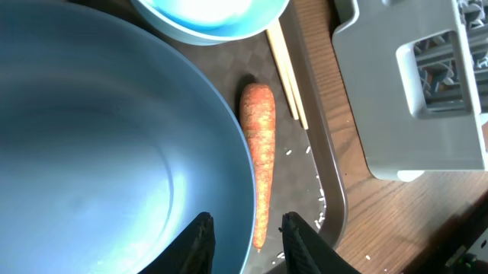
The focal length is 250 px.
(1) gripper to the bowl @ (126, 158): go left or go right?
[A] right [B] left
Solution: B
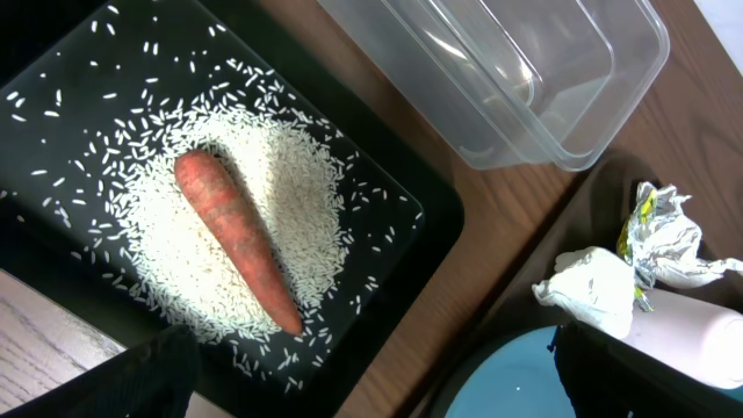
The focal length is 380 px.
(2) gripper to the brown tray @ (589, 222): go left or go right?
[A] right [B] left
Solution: A
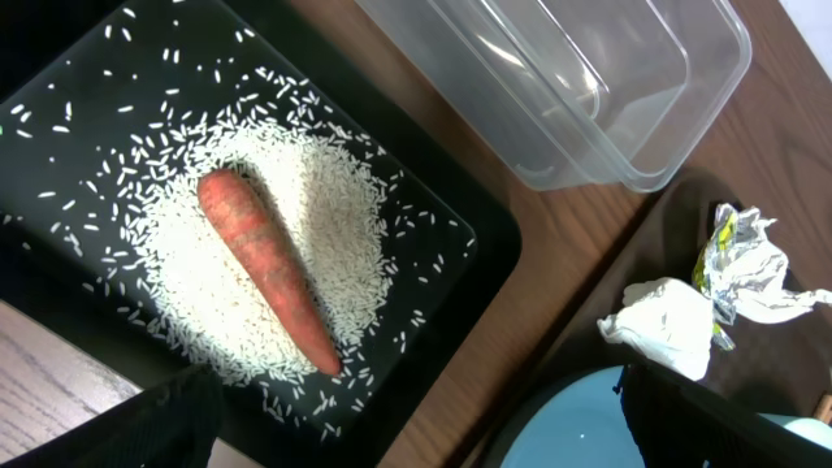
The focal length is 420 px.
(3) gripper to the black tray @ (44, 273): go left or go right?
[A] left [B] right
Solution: A
